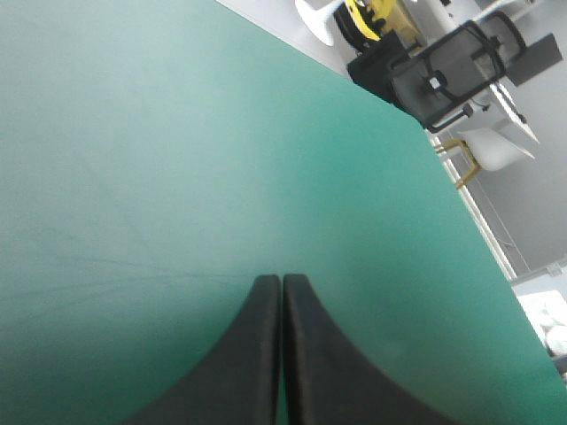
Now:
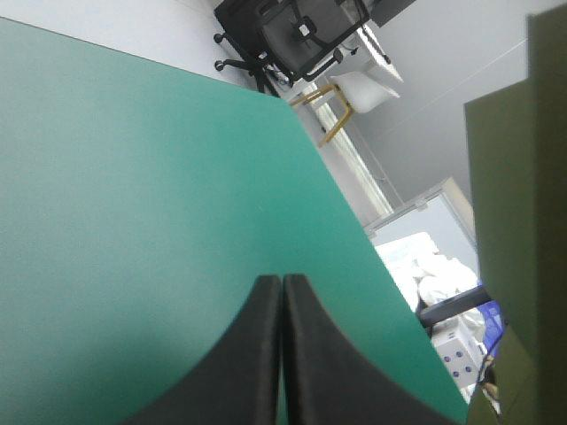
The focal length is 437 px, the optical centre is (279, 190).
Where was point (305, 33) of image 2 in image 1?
[435, 85]
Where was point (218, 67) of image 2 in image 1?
hidden
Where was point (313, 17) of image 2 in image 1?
[445, 72]
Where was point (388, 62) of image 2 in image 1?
[523, 121]
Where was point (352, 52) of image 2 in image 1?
[483, 108]
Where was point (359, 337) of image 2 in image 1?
[479, 328]
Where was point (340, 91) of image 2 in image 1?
[467, 147]
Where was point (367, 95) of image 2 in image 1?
[497, 152]
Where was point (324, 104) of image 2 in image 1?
[447, 160]
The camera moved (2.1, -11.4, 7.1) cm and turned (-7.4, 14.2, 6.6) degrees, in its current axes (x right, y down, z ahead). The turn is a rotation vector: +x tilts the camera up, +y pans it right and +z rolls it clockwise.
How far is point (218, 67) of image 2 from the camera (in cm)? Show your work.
Same point in image 1: hidden, so can't triangulate
Depth ≈ 284.9 cm
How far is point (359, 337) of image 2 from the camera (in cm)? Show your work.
Same point in image 1: (479, 328)
Lens distortion: small
Corrected for the turn = (479, 328) rotated by (7.4, -14.2, -6.6) degrees = (365, 244)
Parallax in y = 244 - 337 = -93 px
Pixels from centre = 244 - 190 = 54 px
Depth = (focal length × move down - pixels from centre × move ahead) / parallax = (437 × (-11.4) - 54 × 7.1) / (-93) = (-4981.8 - 383.4) / (-93) = -5365.2 / (-93) = 57.7 cm
